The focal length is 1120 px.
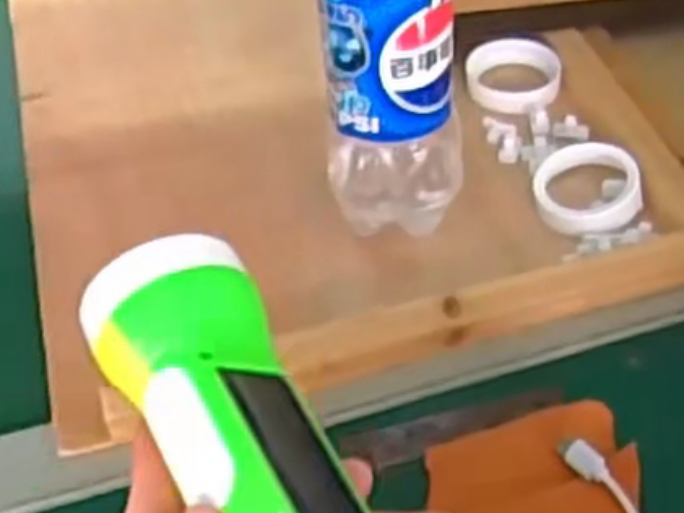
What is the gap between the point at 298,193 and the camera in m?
0.580

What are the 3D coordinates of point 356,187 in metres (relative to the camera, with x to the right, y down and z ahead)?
(0.009, -0.034, 0.554)

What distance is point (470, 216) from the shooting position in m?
0.557

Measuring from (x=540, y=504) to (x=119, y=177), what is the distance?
285 millimetres

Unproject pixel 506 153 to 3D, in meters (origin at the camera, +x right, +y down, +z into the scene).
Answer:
(0.088, -0.055, 0.591)

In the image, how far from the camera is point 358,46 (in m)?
0.474

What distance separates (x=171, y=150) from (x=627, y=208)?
24.2cm

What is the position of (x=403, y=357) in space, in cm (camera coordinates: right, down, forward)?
(2.8, 4.3, 48.8)

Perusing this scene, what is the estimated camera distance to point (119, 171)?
60.5 centimetres

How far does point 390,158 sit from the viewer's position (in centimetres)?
56.7

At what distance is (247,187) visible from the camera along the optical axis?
0.589 metres

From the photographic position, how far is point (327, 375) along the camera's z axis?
0.484m

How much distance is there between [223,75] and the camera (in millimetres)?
657

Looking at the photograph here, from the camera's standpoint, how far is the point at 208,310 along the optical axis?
1.198 ft
